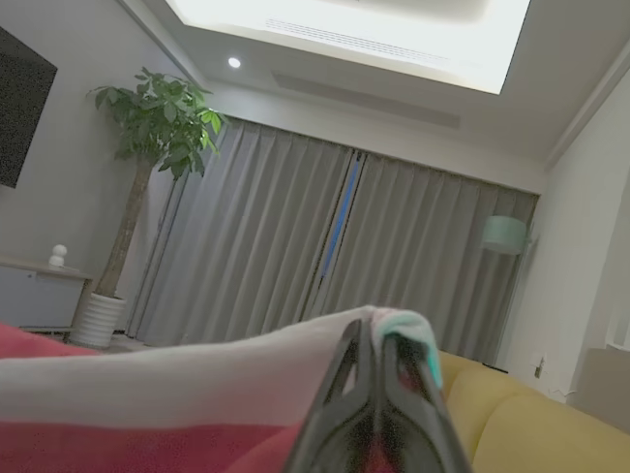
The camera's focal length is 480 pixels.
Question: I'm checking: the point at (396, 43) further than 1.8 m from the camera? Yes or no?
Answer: Yes.

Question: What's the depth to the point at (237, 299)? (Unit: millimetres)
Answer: 4000 mm, roughly.

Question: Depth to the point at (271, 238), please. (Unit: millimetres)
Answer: Roughly 4056 mm.

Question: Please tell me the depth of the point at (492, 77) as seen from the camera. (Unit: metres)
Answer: The camera is 2.85 m from the point at (492, 77).

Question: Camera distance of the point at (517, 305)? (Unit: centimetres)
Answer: The point at (517, 305) sits about 320 cm away.

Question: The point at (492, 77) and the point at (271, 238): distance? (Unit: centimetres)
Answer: I'd say 209 cm.

